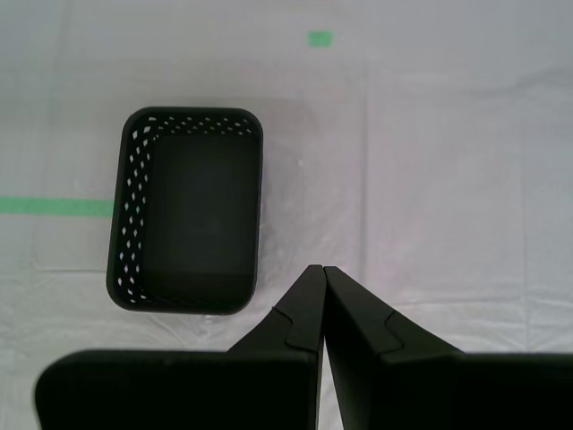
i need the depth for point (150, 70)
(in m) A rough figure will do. 0.40 m.
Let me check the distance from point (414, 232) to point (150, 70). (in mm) 349 mm.
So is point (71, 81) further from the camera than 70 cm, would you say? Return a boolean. False
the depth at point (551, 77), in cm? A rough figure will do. 39 cm.
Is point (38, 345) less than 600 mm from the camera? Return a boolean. True
